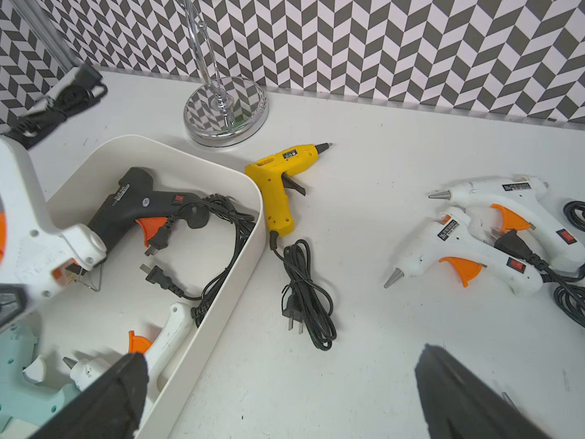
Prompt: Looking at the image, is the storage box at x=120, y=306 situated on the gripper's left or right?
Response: From what I can see, left.

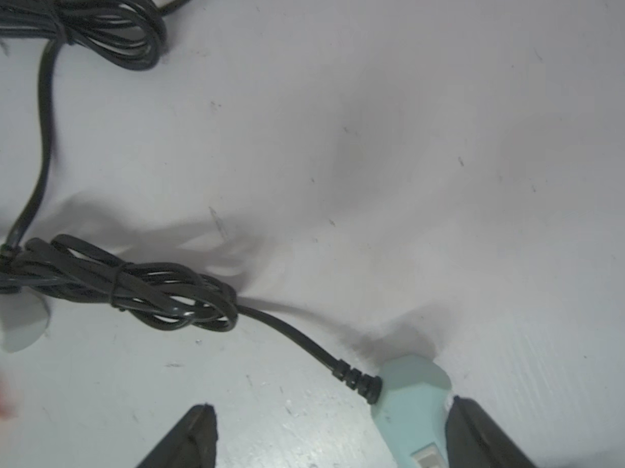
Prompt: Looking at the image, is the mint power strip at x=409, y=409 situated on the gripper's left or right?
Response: From what I can see, right.

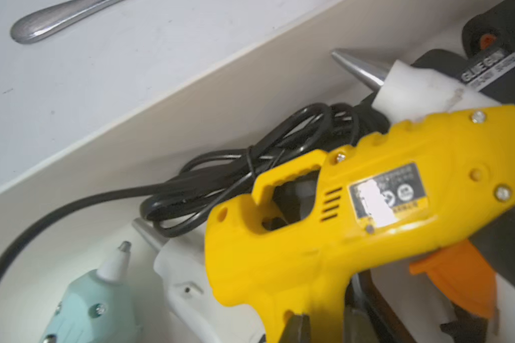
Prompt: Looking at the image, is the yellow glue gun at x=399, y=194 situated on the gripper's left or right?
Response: From what I can see, right.

